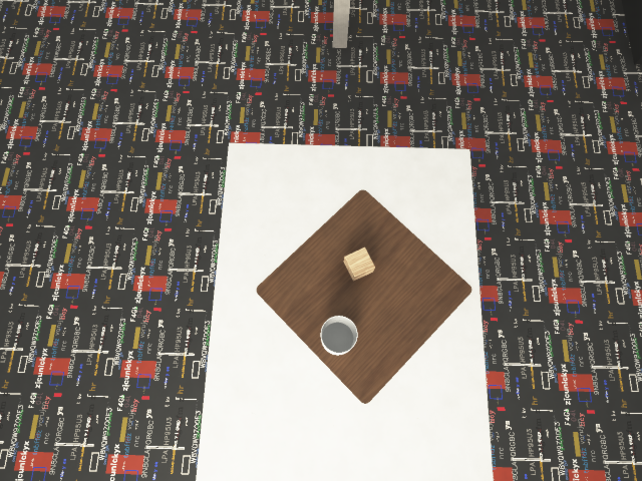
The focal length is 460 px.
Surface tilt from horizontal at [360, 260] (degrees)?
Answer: 0
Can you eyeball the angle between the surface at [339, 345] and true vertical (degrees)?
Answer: 90
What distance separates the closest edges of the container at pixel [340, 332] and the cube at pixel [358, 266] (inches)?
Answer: 3.8
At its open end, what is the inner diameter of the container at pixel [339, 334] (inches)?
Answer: 2.8
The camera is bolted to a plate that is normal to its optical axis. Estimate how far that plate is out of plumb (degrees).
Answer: 73
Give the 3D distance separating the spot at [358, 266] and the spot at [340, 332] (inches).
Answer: 6.0
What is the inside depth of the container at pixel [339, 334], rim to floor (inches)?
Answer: 3.5
